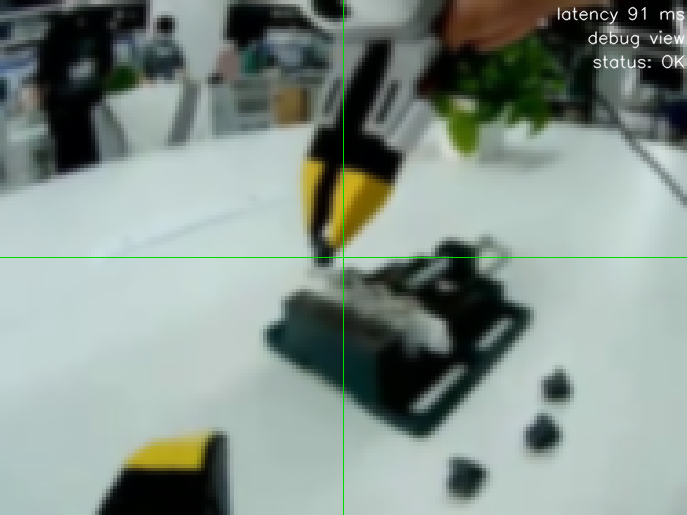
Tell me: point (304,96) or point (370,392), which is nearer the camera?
Point (370,392).

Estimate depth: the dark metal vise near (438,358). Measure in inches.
About 9.7 in.

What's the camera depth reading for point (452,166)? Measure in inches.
About 30.6 in.

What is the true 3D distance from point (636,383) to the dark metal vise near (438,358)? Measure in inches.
About 5.3 in.

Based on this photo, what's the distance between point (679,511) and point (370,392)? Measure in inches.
About 7.0 in.

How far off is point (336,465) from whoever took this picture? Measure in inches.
About 7.7 in.

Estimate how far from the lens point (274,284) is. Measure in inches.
About 14.5 in.

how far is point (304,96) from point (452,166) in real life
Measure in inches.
About 195.4 in.

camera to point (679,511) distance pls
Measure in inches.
About 5.0 in.

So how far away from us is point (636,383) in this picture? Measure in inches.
About 8.6 in.

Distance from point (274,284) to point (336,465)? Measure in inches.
About 7.9 in.

